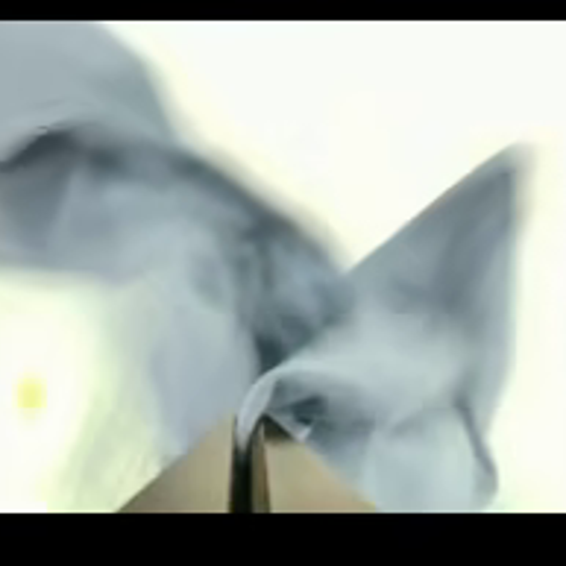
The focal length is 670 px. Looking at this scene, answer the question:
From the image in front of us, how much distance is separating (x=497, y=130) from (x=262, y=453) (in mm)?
316

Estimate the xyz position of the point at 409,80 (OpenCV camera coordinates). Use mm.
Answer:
(80, -129, 439)

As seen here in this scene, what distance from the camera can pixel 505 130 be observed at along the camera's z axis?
418 mm

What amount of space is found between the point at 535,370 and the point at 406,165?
149mm

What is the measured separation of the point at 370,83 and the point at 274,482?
35.5cm

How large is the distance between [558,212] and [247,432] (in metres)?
0.295

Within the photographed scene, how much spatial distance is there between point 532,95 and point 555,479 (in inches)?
8.76

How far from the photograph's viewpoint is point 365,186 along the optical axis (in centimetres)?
45.1

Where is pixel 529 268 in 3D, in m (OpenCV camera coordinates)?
(0.145, -0.008, 0.409)

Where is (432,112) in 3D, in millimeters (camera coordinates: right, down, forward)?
(93, -107, 433)

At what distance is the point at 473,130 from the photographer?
0.422 metres

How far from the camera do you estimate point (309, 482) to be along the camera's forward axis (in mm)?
144

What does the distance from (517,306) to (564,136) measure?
0.337ft

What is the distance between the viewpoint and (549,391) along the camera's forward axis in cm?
39.9

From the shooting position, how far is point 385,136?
0.448m

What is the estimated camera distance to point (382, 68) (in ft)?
1.468

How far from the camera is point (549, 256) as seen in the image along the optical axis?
40.7cm

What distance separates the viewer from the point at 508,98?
0.413m
